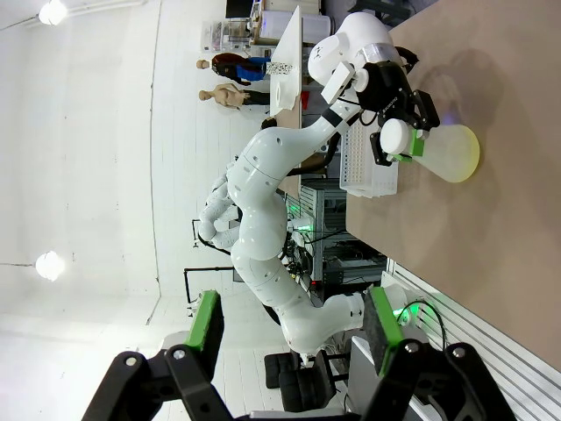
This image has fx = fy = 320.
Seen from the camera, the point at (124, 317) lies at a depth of 4.17 metres.
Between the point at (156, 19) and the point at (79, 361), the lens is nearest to the point at (79, 361).
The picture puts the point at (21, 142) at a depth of 4.05 metres.
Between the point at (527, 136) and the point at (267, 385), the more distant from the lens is the point at (267, 385).
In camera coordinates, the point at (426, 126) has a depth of 0.40 metres.
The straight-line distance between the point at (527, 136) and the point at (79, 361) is 4.37 metres.
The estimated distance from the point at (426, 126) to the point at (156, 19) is 5.43 metres.
